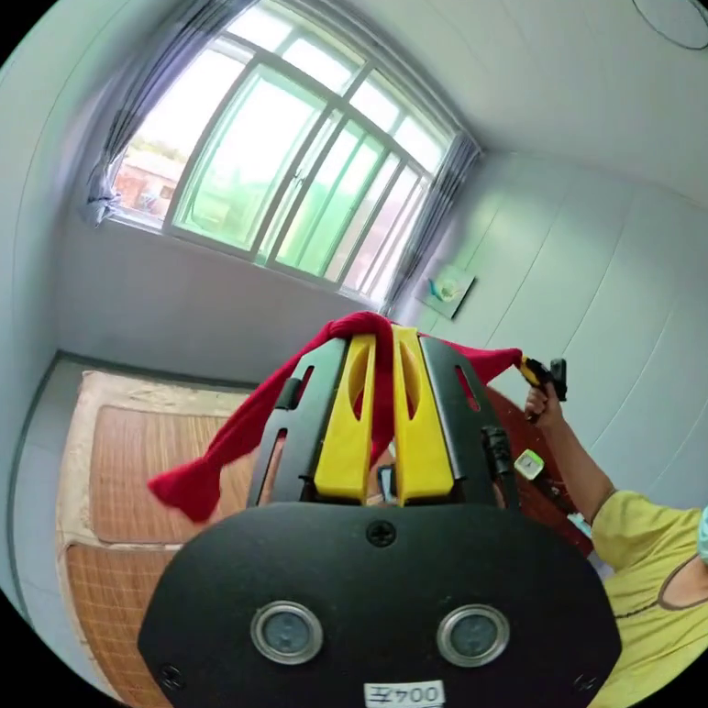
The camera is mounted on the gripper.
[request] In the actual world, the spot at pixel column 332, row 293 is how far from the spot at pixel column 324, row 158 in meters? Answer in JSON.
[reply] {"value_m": 1.02}
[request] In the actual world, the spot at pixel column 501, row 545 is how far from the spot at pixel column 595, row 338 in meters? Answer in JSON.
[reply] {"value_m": 1.99}
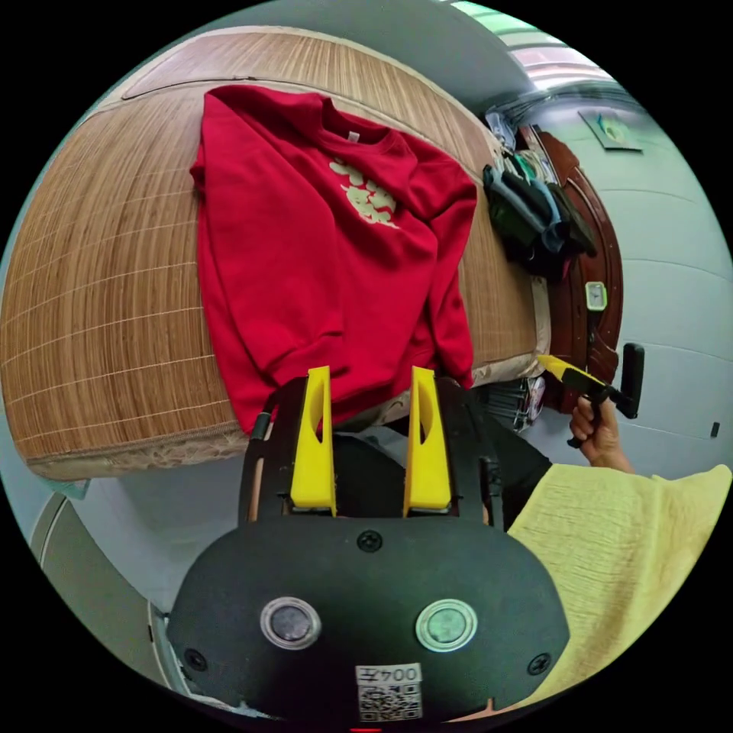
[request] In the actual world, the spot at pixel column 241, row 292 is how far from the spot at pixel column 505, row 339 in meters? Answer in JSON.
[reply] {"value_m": 0.90}
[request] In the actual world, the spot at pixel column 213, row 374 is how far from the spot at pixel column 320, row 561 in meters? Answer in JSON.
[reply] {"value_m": 0.30}
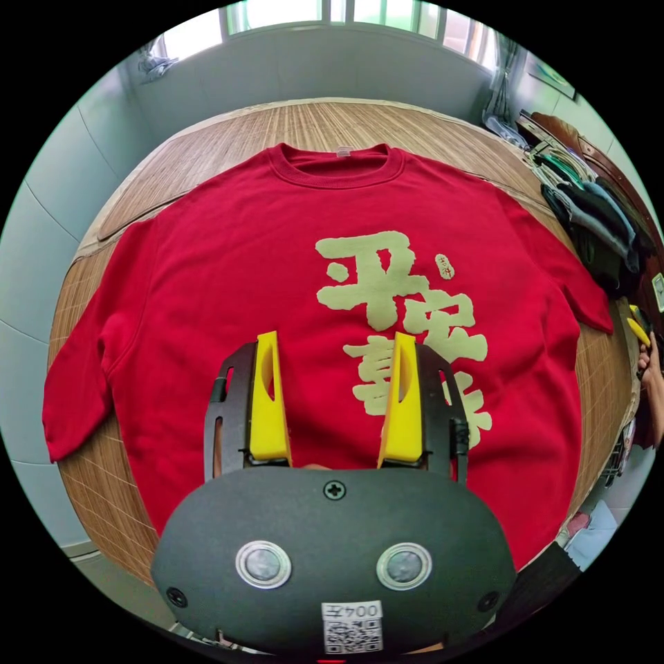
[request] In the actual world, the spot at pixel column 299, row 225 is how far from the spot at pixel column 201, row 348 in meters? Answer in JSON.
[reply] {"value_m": 0.15}
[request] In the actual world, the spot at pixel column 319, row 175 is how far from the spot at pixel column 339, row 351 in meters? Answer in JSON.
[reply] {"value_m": 0.23}
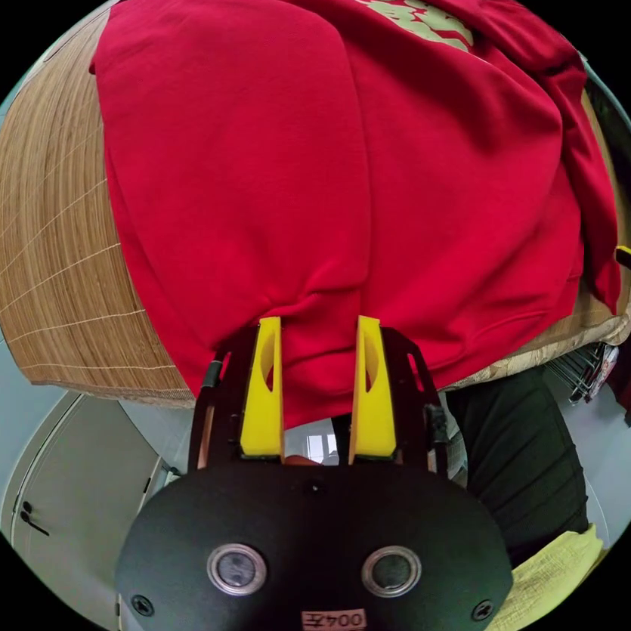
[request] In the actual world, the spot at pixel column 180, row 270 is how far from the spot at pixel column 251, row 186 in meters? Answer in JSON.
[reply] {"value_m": 0.08}
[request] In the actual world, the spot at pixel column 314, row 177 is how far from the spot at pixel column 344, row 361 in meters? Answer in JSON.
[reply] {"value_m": 0.14}
